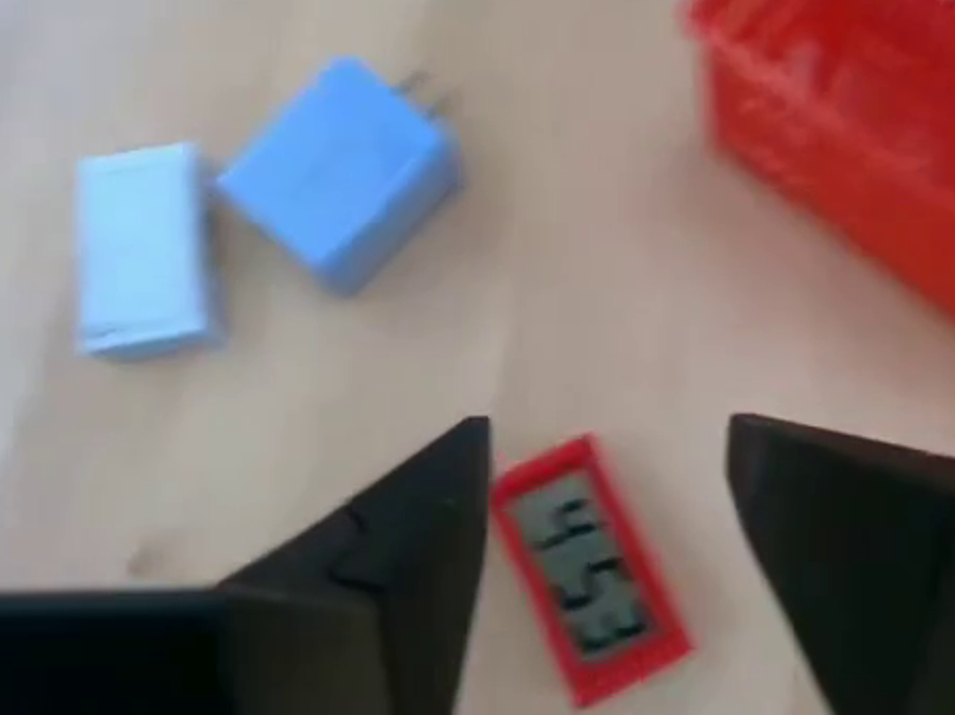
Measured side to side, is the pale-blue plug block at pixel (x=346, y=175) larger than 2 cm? yes
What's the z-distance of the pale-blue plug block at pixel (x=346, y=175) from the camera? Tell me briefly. From the lens, the pale-blue plug block at pixel (x=346, y=175) is about 19.5 cm away.
